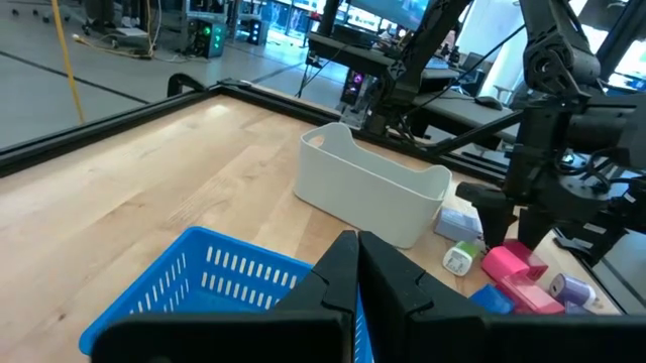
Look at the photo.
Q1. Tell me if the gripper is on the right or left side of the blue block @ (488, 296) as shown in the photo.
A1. left

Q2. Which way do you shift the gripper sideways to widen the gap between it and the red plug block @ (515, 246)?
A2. left

